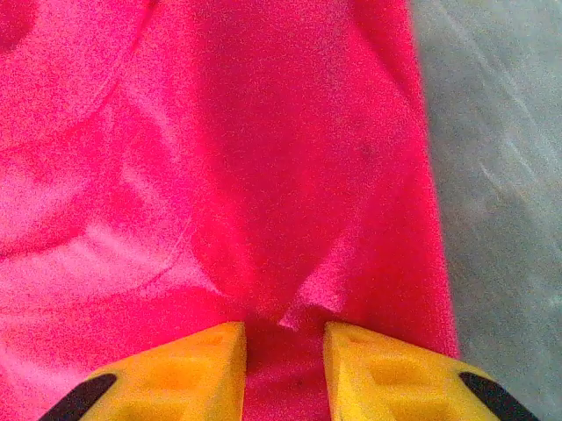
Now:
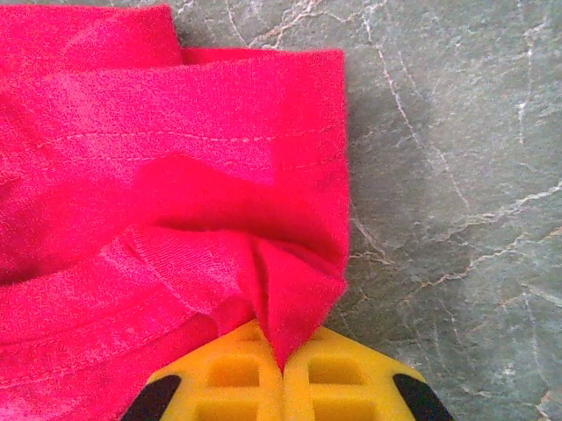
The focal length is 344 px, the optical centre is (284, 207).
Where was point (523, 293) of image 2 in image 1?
out of view
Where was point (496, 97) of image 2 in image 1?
out of view
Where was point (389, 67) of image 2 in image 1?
moved
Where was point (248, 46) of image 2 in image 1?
out of view
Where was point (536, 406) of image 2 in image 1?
out of view
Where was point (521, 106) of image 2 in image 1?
out of view
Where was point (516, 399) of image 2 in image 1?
out of view
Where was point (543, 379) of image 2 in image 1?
out of view
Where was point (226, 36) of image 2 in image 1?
out of view
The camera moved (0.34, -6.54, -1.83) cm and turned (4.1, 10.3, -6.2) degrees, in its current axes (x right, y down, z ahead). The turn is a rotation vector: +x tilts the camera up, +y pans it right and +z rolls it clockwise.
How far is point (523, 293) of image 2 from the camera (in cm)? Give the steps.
In image 1: out of view, so can't triangulate
Depth ≈ 8.1 cm
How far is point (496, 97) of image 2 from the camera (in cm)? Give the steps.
In image 1: out of view, so can't triangulate
Depth ≈ 7.5 cm
